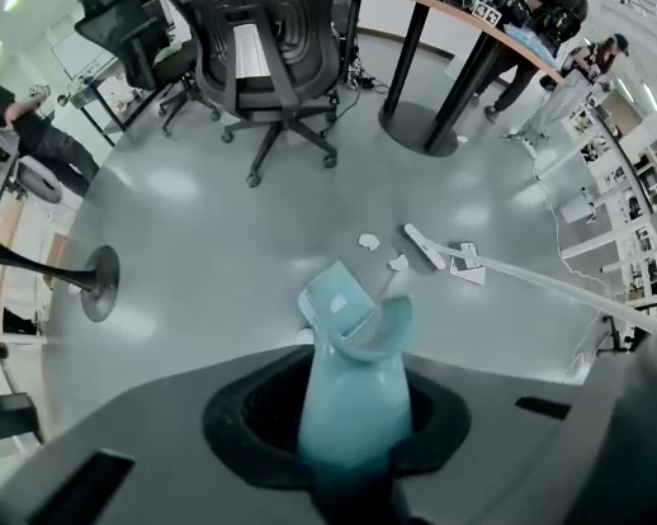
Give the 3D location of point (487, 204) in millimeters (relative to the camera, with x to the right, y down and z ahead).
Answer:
(1016, -355, 976)

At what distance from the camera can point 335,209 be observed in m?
0.911

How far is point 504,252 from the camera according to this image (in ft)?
2.948

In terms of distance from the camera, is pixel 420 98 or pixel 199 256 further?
pixel 420 98

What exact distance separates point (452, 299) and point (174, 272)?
1356 mm

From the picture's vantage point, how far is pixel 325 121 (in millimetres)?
1079

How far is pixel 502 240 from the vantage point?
91.8 cm

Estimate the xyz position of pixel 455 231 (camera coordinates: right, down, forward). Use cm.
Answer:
(69.1, -16.2, 91.4)

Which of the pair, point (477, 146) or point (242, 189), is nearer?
point (242, 189)

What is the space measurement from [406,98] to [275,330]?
6.281 feet

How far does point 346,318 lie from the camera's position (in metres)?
0.760

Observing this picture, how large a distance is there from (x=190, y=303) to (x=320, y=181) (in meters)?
0.871

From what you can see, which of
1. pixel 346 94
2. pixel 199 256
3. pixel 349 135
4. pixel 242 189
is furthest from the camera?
pixel 346 94

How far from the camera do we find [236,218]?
0.879 meters

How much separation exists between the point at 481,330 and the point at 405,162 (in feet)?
3.349

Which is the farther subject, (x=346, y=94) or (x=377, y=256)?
(x=346, y=94)

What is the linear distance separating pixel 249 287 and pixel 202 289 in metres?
0.232

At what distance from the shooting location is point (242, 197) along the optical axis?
909 millimetres

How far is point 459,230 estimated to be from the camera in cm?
91.7

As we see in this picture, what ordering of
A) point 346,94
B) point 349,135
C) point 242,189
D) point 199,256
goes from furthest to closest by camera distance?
point 346,94, point 349,135, point 242,189, point 199,256

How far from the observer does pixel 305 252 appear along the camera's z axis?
0.851m

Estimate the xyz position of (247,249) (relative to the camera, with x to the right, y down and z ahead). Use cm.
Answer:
(-37.1, -5.9, 84.4)

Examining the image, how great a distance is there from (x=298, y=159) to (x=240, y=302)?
81.1 cm
